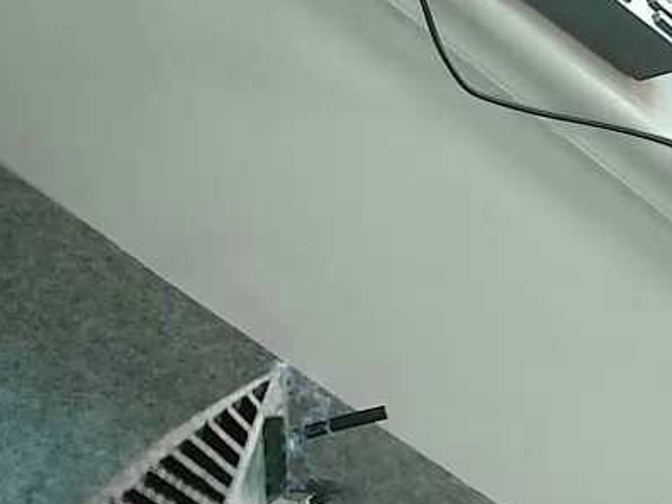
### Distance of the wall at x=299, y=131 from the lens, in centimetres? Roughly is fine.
38 cm

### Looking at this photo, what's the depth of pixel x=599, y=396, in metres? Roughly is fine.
0.41 m

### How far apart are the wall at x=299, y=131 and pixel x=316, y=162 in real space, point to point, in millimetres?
18 mm

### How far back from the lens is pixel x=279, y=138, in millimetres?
387 mm

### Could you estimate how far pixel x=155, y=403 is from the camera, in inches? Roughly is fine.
17 in

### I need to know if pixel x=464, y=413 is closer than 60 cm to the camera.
Yes

